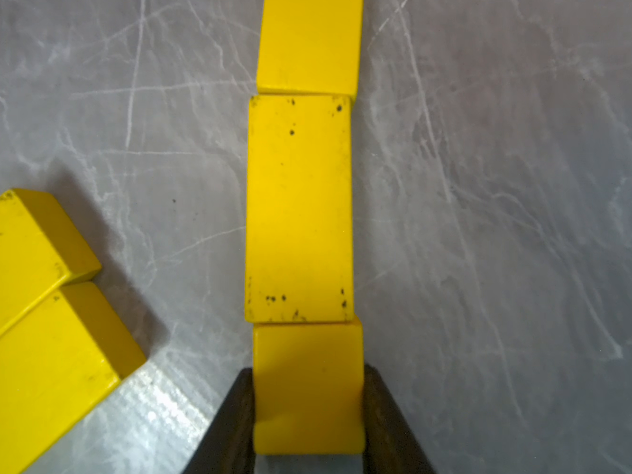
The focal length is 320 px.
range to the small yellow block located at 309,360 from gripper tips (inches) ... 0.5
